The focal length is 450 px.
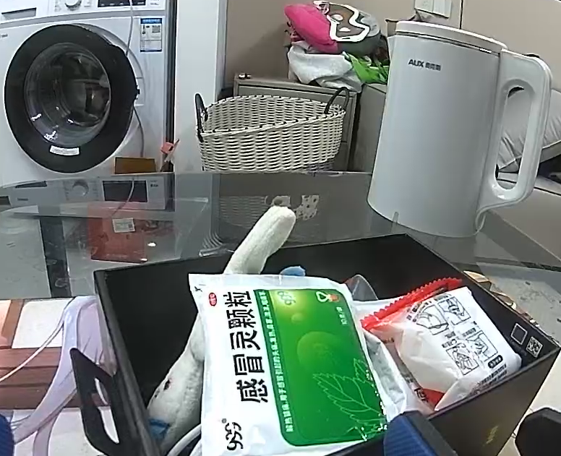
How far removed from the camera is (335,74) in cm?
150.5

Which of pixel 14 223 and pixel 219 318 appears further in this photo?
pixel 14 223

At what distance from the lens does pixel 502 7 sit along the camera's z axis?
5.714 ft

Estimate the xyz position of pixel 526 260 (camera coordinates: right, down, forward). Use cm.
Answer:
(28.6, 2.8, 45.6)

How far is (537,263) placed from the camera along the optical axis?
17.85 inches

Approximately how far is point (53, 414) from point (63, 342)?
0.059 meters

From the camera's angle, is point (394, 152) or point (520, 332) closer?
point (520, 332)

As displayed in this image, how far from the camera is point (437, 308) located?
7.12 inches

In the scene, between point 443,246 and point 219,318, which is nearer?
point 219,318

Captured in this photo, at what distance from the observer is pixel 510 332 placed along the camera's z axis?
0.190m

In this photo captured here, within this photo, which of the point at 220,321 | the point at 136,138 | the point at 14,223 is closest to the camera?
the point at 220,321

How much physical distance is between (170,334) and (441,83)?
371 millimetres

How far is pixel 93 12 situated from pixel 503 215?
1397mm

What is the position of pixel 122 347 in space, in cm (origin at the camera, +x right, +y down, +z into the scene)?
(-5.1, 3.9, 13.5)

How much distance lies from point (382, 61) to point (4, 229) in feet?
5.014

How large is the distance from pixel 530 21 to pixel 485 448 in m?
2.266

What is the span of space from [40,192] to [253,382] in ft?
1.457

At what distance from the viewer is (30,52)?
1151 mm

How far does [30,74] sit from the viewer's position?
3.952 feet

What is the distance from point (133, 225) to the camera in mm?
417

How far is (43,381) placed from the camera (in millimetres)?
203

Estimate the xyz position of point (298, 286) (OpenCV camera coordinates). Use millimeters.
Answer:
(7, 24, 183)

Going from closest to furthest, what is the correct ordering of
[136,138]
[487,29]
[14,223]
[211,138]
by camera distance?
[14,223] < [211,138] < [136,138] < [487,29]
